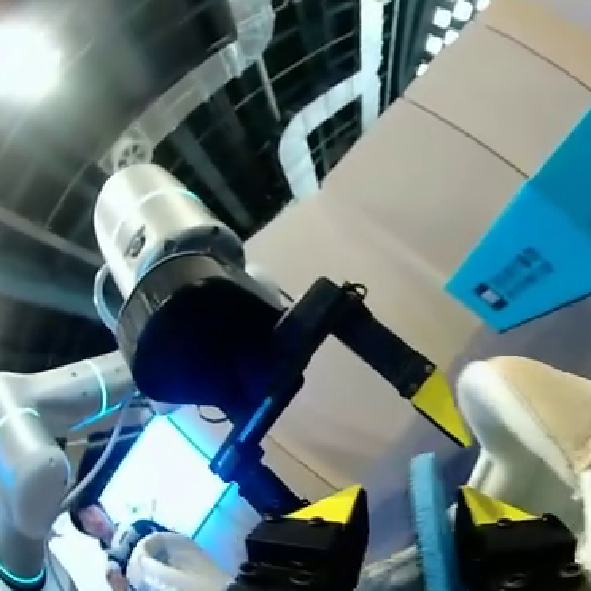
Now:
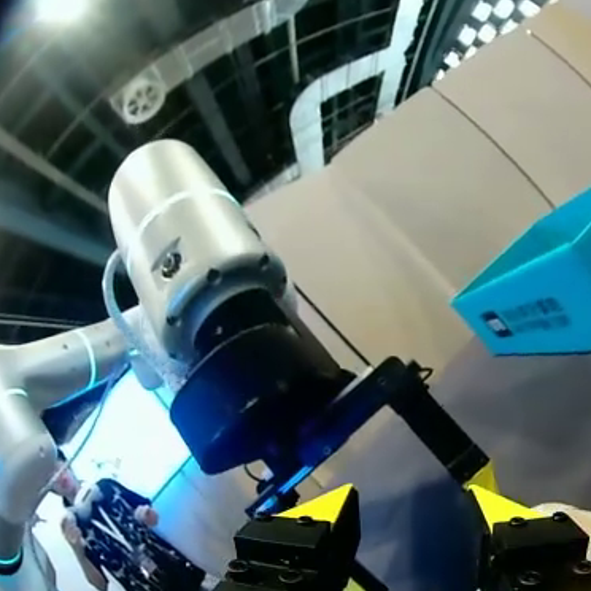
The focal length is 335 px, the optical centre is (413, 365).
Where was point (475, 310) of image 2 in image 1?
[467, 286]
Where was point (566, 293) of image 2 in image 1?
[540, 237]
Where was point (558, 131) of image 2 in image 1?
[535, 116]
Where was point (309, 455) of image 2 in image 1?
[258, 393]
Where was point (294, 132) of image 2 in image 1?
[286, 168]
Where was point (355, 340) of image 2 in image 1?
hidden
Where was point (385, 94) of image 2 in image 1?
[367, 116]
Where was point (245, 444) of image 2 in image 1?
[174, 356]
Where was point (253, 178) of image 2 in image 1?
[254, 220]
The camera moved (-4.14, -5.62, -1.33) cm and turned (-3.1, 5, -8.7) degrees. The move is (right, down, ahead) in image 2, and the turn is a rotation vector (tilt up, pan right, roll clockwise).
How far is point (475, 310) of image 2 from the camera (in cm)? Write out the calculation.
In image 1: (467, 286)
Lens distortion: small
Corrected for the turn = (467, 286) rotated by (3.1, -5, 8.7) degrees = (451, 275)
Parallax in y = 275 - 310 = -35 px
Pixels from centre = 275 - 365 = -90 px
Depth = (focal length · move down - pixels from centre · move ahead) / parallax = (335 · (-5.62) - (-90) · (-1.33)) / (-35) = (-1882.7 - 119.7) / (-35) = -2002.4 / (-35) = 57.2 cm
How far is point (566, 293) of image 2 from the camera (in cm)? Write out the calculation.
In image 1: (540, 237)
Lens distortion: too large to triangulate
Estimated depth ≈ 34.8 cm
